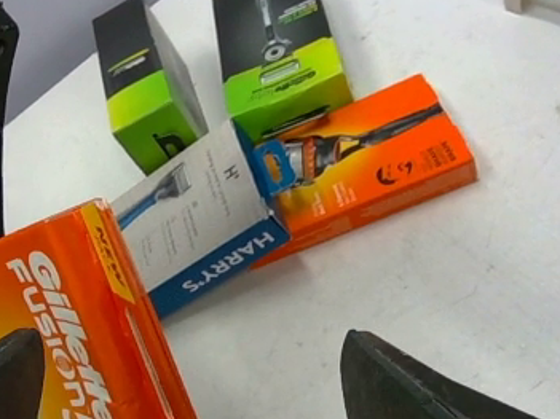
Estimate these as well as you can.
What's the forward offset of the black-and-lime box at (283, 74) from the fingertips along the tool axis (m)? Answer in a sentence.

Along the gripper's pointing direction, the black-and-lime box at (283, 74) lies ahead of the fingertips by 0.355 m.

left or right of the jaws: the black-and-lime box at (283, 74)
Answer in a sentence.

Compared with the jaws, the black-and-lime box at (283, 74) is off to the right.

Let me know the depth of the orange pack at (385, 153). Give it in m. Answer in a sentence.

Measured from the camera, the orange pack at (385, 153) is 0.452 m away.

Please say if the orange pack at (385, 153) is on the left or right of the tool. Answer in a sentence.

To reach the orange pack at (385, 153), the hand has to go right.

